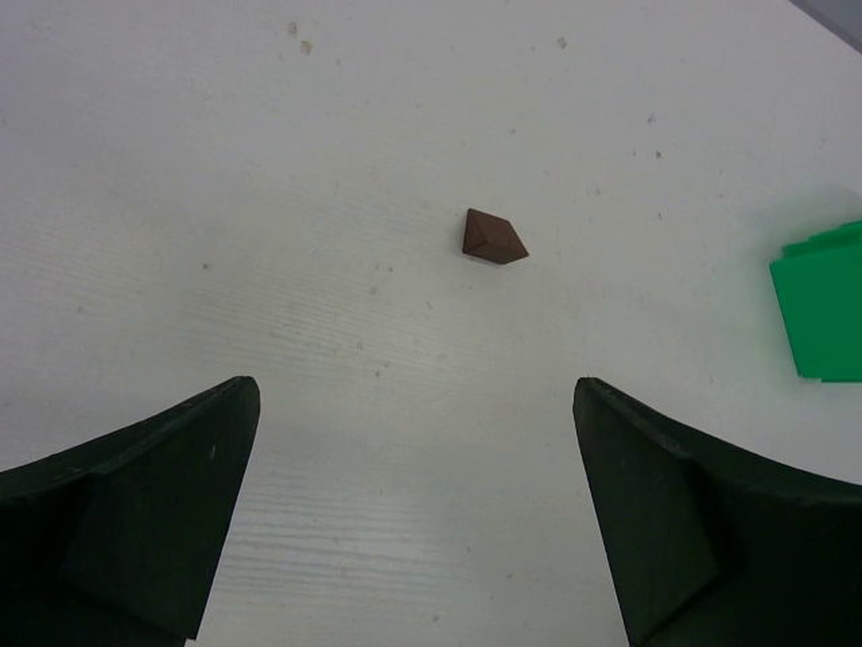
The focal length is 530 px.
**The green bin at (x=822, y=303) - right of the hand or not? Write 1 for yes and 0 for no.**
1

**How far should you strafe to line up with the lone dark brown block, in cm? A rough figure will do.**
4 right

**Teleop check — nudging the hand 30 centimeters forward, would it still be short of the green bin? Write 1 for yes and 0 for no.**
0

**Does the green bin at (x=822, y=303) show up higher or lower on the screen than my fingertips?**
higher

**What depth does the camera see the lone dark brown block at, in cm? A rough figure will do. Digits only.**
30

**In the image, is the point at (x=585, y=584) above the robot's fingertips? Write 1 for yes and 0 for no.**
0

